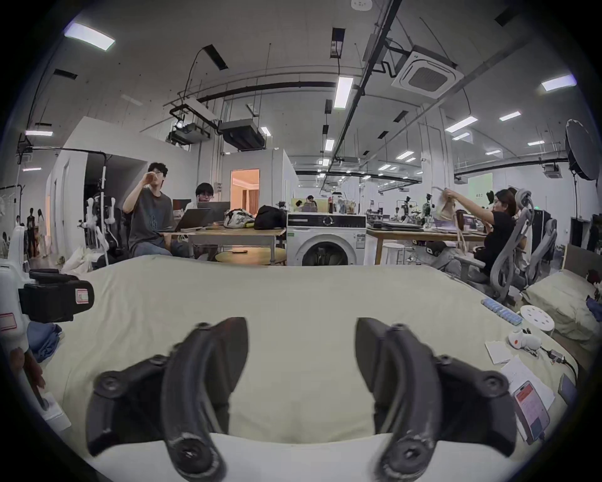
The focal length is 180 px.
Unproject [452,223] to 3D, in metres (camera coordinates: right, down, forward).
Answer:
(1.531, -0.181, 1.373)

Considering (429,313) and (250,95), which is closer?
(429,313)

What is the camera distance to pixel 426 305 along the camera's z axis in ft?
1.596

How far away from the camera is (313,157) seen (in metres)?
8.033

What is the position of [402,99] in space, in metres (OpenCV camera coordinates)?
(3.581, -4.989, 4.287)

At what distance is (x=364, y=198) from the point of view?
7558mm

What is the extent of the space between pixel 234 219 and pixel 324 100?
661.4cm

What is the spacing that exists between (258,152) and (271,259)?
5.657 meters

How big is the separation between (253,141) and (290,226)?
5068 mm

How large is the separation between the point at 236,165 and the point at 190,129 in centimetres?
219.6

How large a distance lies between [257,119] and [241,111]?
33.87 inches

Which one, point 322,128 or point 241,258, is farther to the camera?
point 322,128

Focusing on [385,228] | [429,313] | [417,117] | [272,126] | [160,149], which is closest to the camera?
[429,313]

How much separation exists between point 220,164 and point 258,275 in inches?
248.21

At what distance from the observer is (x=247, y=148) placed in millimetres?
5481

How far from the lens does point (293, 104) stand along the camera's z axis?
18.370 feet

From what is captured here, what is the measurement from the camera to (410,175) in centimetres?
703.6

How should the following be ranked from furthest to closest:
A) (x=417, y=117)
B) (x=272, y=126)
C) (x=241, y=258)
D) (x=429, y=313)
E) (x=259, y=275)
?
(x=272, y=126)
(x=417, y=117)
(x=241, y=258)
(x=259, y=275)
(x=429, y=313)

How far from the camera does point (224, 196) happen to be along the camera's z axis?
5972 mm

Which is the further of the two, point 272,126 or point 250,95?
point 272,126

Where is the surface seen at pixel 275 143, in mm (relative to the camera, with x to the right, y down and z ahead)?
(-1223, -4732, 7810)

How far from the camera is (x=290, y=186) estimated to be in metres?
7.213

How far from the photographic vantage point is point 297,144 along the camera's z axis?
7891 mm
